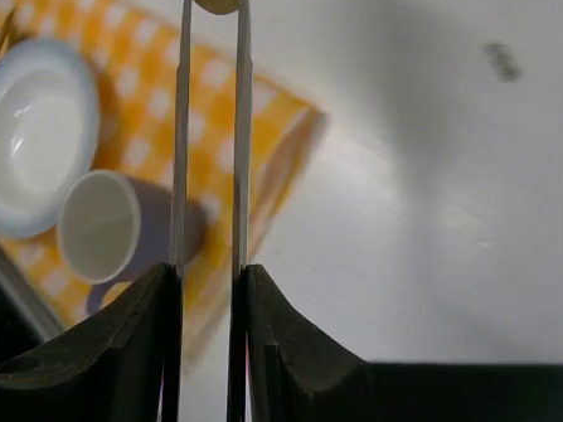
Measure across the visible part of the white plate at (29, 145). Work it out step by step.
Actual size ≈ 20.4 cm
Opposite edges: (6, 235), (54, 41)
Size in the image = √((54 − 6)² + (235 − 41)²) = 200 px
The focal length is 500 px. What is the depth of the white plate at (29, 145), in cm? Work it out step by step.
Depth = focal length × actual size ÷ size in the image = 500 × 20.4 ÷ 200 = 51.0 cm
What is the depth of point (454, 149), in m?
0.335
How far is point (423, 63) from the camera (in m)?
0.350
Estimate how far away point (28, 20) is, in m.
0.560
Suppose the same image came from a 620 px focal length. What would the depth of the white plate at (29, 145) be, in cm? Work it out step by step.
Depth = focal length × actual size ÷ size in the image = 620 × 20.4 ÷ 200 = 63.2 cm
